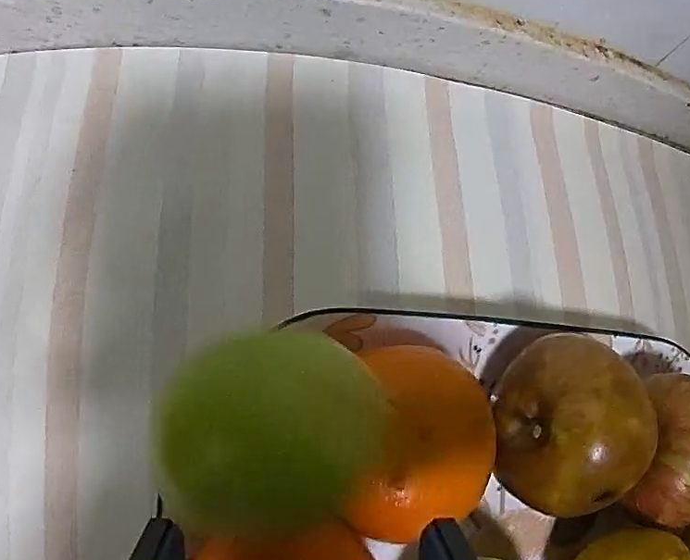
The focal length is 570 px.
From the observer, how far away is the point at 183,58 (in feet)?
0.825

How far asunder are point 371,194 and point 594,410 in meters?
0.133

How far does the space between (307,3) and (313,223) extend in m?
0.103

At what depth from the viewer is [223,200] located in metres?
0.232

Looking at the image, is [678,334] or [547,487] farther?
[678,334]

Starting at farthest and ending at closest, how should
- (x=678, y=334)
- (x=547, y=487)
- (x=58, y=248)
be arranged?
(x=678, y=334), (x=58, y=248), (x=547, y=487)

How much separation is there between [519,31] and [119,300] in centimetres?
22.6

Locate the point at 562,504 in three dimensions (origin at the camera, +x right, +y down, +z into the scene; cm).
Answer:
(7.4, 7.2, 16.9)

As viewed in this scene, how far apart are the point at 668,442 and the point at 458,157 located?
0.161 m

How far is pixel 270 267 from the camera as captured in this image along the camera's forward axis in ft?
0.747

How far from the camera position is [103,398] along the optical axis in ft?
0.634

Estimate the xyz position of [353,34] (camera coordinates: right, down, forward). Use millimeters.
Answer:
(6, -119, 257)

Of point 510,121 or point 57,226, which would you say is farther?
point 510,121

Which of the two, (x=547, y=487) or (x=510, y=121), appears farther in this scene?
(x=510, y=121)

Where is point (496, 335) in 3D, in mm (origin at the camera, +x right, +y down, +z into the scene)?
(59, 20, 216)

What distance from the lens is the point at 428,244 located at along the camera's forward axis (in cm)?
25.1

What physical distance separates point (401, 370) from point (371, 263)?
0.255 feet

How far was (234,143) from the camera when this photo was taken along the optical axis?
0.243 metres

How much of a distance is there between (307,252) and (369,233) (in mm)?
29

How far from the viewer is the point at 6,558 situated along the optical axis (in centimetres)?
16.3

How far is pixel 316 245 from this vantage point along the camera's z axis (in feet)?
0.775

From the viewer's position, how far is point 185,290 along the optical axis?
215 mm

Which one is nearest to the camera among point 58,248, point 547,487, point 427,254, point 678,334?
point 547,487
